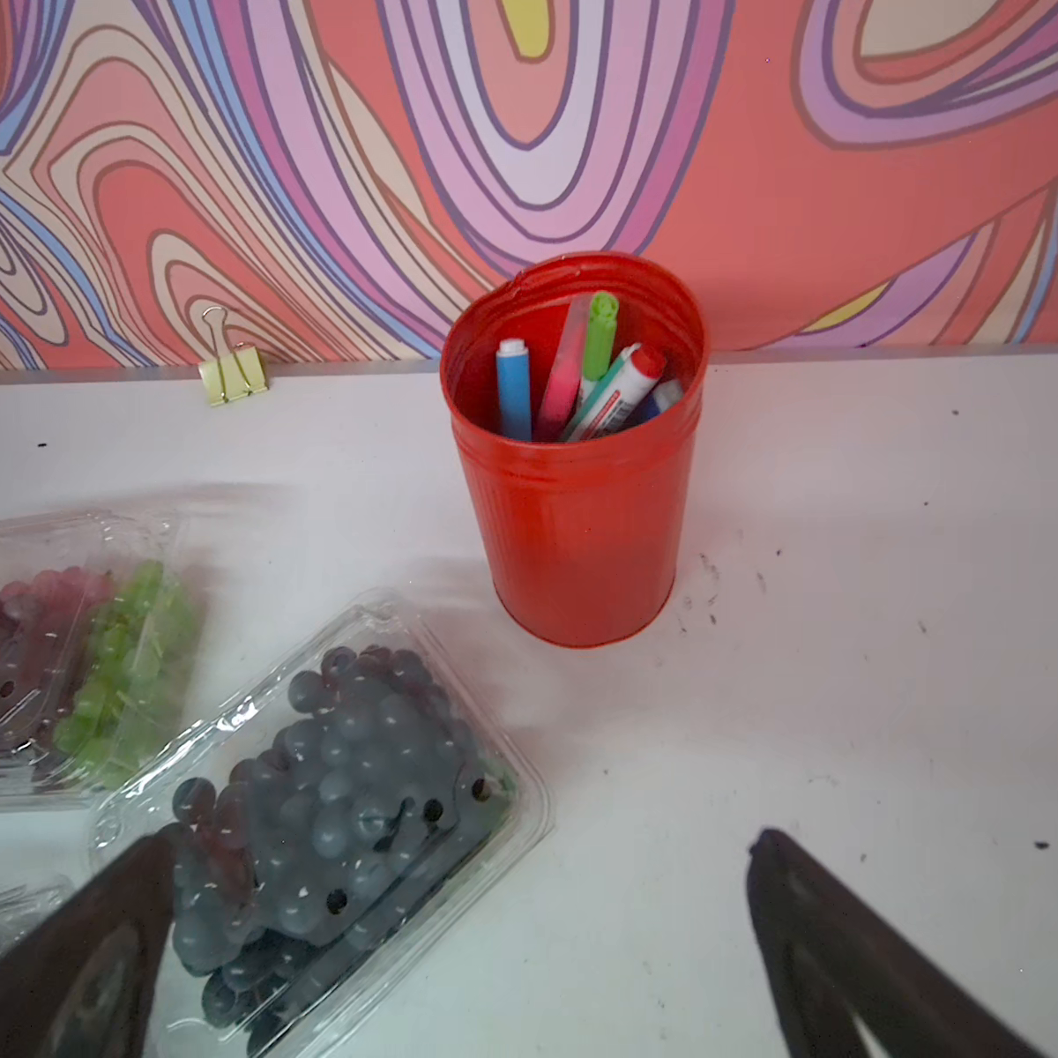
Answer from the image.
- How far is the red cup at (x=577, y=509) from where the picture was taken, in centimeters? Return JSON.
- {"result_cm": 23.9}
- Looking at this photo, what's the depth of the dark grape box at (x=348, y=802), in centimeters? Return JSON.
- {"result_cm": 24.6}
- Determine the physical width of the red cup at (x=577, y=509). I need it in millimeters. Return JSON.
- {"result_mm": 92}
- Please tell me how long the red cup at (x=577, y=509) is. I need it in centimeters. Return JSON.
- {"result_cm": 17.8}
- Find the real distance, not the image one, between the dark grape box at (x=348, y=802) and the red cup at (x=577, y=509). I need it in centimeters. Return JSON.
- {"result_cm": 14.7}
